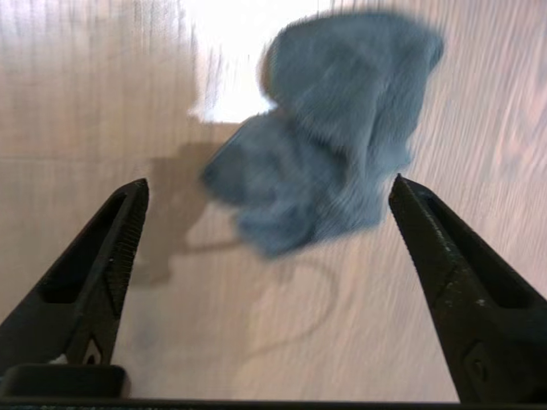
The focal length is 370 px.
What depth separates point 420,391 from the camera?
378 mm

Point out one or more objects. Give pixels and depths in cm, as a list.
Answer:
- cloth [332, 113]: 22.9 cm

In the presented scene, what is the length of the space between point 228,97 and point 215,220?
0.09m

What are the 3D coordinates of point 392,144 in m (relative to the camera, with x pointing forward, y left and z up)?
(0.272, -0.084, 0.044)

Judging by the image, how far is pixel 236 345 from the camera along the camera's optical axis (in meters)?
0.32

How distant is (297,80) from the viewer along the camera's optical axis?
233mm

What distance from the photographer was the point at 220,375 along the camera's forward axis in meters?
0.33

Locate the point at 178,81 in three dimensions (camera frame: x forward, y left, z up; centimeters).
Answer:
(25.0, 6.8, 8.7)

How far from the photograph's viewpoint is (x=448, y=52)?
0.28 metres

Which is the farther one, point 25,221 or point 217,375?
point 217,375

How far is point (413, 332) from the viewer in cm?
35.2

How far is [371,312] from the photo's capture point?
0.34m

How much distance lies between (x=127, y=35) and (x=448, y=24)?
231 mm

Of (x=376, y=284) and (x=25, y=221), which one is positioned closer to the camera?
(x=25, y=221)

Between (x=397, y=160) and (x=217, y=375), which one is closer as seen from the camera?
(x=397, y=160)

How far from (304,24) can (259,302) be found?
0.717 feet

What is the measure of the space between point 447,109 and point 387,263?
0.13 metres

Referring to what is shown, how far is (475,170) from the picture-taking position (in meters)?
0.32
